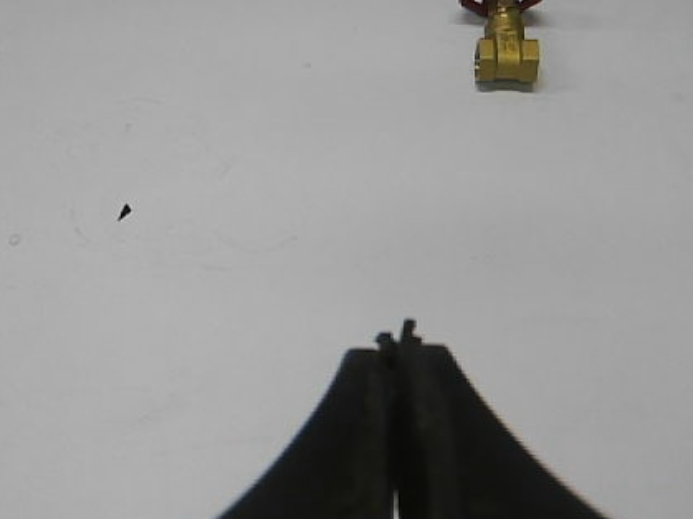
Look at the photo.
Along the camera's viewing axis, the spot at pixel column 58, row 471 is 0.340 m out.
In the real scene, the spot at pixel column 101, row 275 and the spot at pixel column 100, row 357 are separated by 0.045 m, point to point.
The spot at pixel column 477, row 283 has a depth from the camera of 0.388 m.
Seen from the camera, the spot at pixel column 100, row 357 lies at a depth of 0.369 m.
